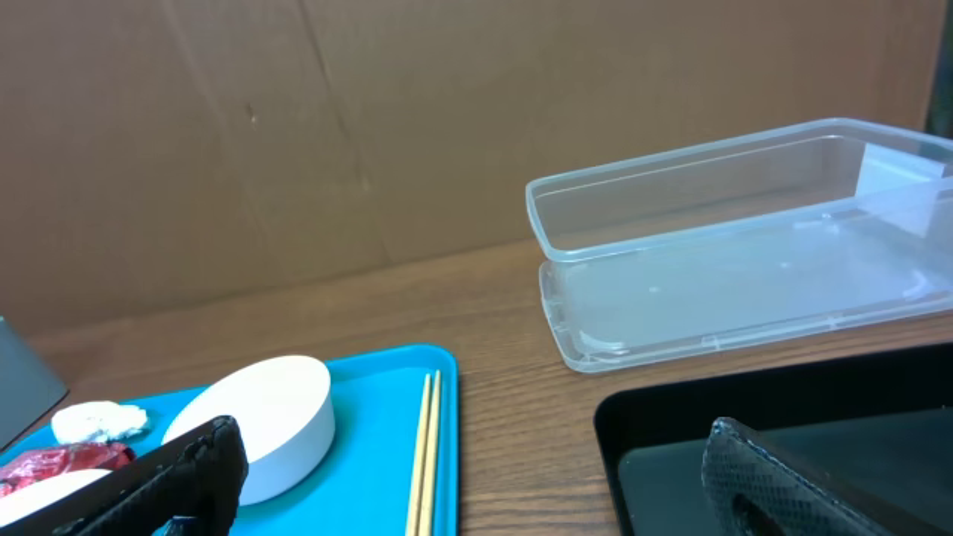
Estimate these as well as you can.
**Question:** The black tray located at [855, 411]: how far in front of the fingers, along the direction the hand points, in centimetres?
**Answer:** 15.6 cm

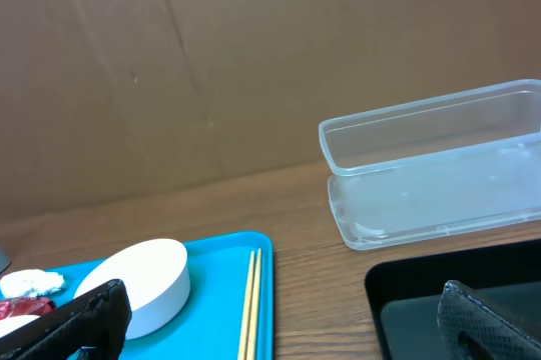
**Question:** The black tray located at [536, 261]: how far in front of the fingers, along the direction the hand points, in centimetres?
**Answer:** 15.7 cm

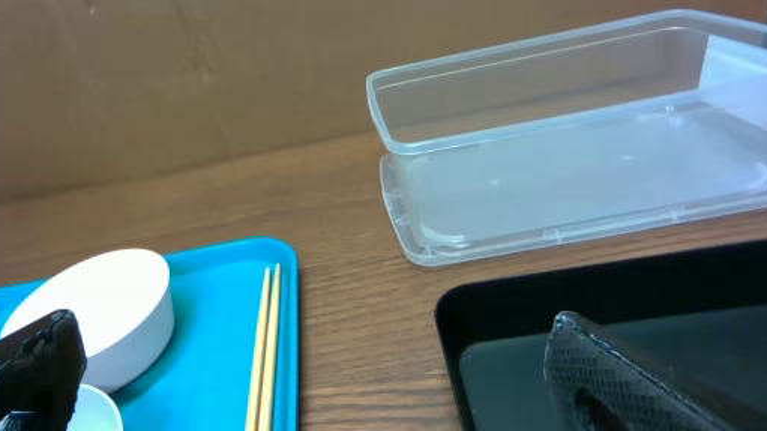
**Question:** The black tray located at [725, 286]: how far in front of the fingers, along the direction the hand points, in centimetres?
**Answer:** 15.6 cm

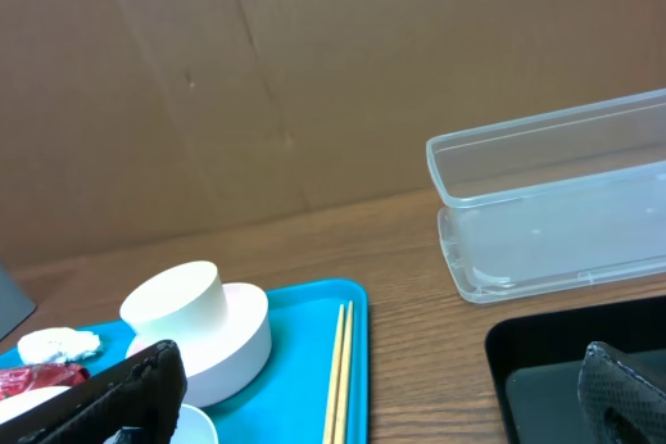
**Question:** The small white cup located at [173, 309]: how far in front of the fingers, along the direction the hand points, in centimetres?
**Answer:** 17.9 cm

